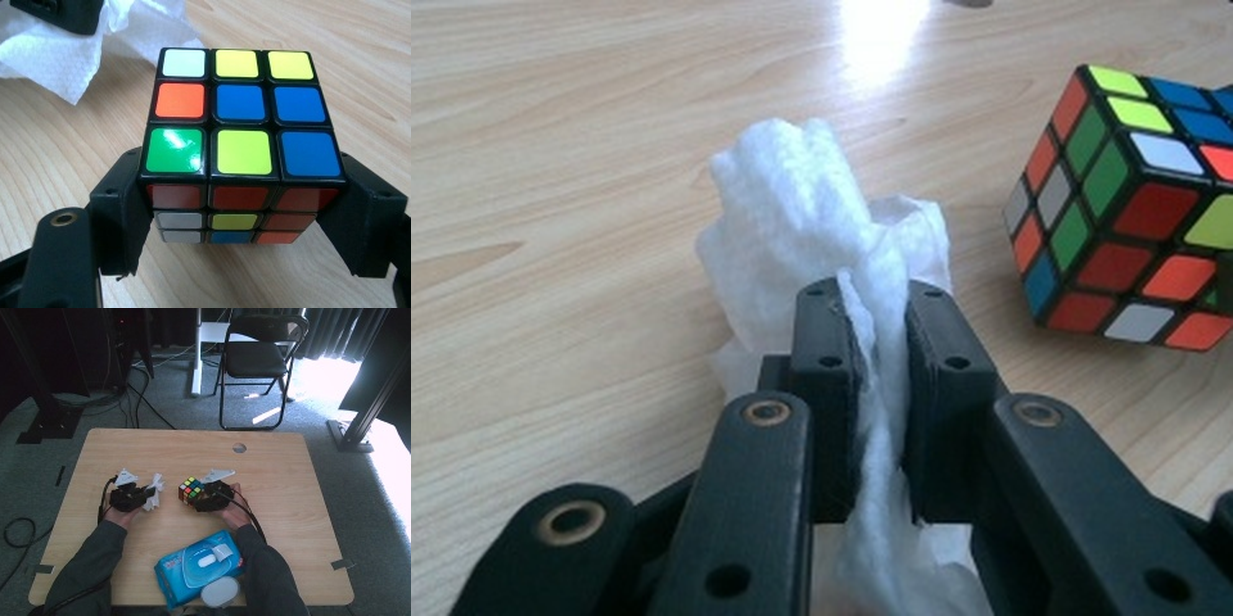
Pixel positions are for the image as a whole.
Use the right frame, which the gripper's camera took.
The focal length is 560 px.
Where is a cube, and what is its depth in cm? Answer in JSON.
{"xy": [1159, 204], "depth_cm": 12.9}
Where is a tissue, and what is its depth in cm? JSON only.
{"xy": [812, 219], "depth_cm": 10.9}
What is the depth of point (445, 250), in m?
0.176
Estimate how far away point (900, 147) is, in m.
0.250
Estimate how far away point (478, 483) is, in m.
0.135
